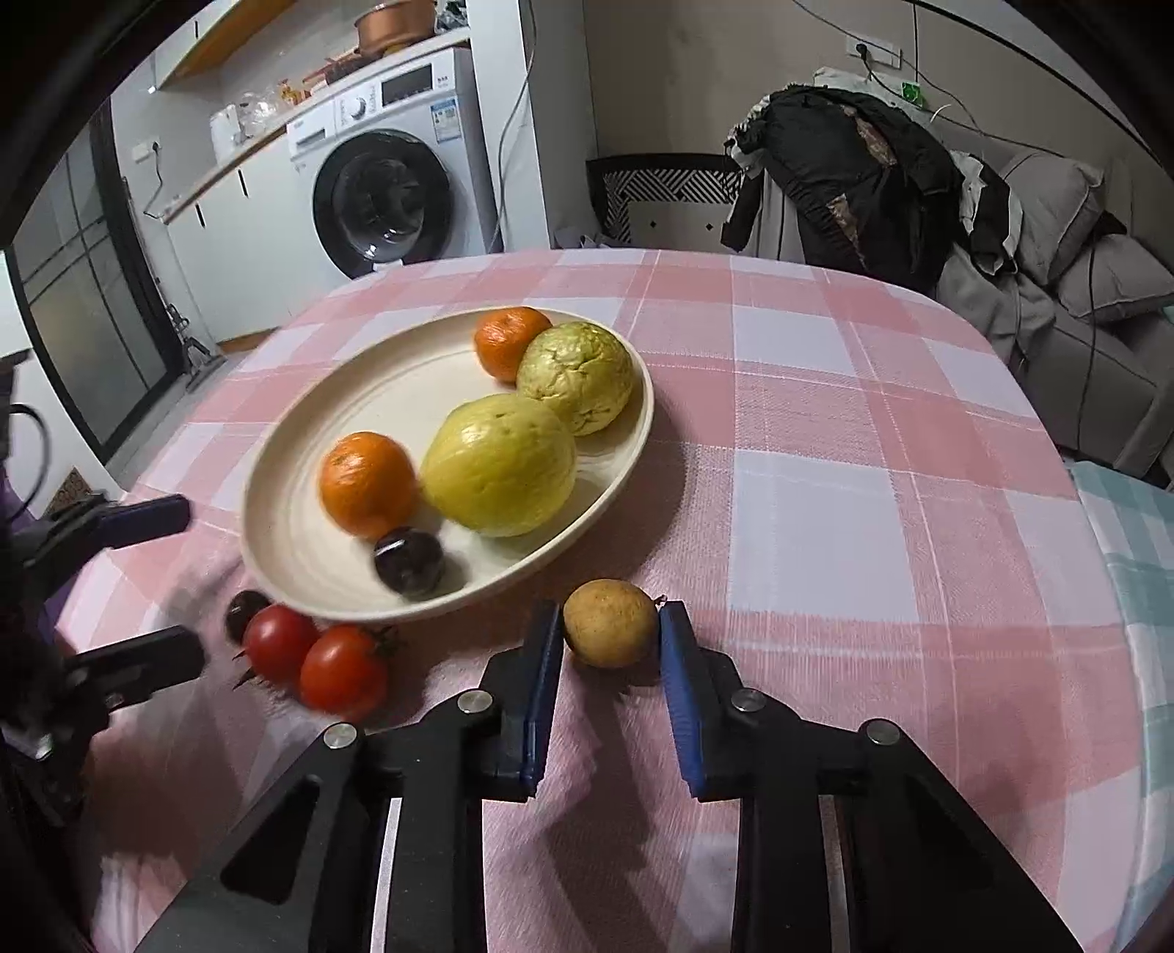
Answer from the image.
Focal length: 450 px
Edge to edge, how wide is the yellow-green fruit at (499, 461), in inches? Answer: roughly 1.9 in
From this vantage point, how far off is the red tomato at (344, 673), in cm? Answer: roughly 10.9 cm
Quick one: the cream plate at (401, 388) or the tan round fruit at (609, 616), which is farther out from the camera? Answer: the cream plate
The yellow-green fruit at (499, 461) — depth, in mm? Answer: roughly 131 mm
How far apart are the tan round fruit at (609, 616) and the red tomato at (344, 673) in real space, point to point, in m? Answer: roughly 0.080 m
